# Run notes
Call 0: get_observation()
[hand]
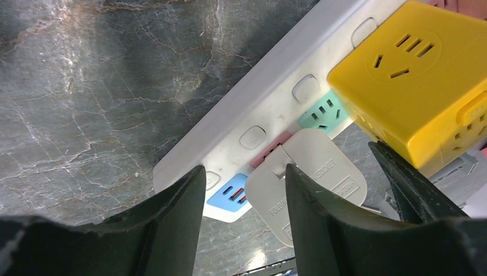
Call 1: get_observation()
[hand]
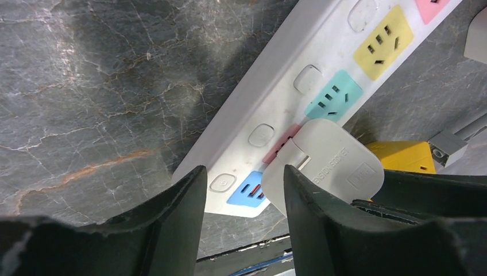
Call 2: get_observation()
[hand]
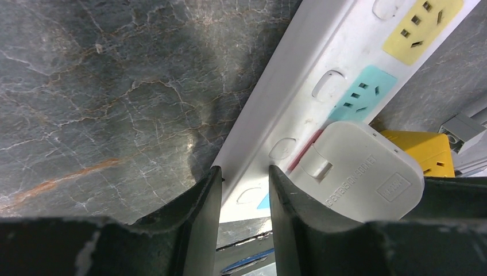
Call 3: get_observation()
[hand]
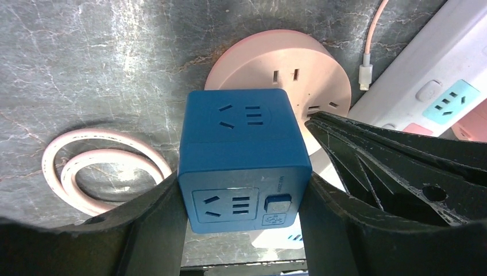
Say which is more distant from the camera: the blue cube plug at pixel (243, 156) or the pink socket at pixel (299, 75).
The pink socket
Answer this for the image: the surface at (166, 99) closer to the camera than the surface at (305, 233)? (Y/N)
N
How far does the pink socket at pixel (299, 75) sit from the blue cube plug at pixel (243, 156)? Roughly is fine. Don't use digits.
Seven centimetres
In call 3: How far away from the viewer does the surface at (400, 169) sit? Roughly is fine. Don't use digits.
Thirteen centimetres
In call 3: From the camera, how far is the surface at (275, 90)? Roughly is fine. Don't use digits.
Fourteen centimetres
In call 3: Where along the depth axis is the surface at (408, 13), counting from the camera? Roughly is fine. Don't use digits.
Seventeen centimetres
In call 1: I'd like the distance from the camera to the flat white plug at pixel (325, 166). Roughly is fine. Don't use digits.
Fifteen centimetres
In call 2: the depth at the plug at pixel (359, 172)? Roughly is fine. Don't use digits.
Thirteen centimetres
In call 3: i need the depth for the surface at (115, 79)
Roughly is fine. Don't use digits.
Sixteen centimetres
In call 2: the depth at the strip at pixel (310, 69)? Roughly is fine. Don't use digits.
Eleven centimetres
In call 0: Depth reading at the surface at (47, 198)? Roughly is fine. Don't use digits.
Sixteen centimetres
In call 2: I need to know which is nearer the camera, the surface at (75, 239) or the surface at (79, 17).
The surface at (75, 239)
